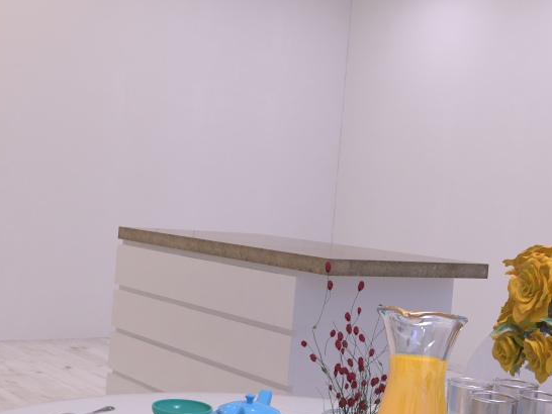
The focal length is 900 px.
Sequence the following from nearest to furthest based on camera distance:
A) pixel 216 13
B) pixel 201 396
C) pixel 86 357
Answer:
1. pixel 201 396
2. pixel 86 357
3. pixel 216 13

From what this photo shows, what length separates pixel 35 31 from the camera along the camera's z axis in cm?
539

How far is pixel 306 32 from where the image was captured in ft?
22.0

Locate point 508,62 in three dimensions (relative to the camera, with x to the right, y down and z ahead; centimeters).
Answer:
(148, -93, 577)

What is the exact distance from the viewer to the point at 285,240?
3.22 metres

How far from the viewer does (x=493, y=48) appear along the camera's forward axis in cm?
586

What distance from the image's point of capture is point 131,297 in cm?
317

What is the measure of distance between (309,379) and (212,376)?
1.22ft

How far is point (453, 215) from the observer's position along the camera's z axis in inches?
238

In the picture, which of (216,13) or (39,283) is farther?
(216,13)

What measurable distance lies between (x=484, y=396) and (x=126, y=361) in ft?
8.00

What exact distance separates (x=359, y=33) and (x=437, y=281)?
4.34 meters

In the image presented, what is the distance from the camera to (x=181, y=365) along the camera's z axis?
2896mm

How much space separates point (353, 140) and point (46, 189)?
8.06 ft

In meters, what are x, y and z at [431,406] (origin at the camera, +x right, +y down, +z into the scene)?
(0.14, 0.18, 0.82)

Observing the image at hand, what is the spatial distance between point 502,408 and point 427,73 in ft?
18.5

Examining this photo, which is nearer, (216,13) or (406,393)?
(406,393)

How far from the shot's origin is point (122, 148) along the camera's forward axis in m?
5.80

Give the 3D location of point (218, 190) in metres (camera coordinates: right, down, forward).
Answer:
(-0.40, -0.12, 6.29)

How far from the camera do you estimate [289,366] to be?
2473 mm

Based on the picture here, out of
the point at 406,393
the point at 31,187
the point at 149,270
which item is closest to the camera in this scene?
the point at 406,393

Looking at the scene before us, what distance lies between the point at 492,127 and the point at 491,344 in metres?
4.34

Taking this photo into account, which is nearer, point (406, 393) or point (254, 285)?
point (406, 393)
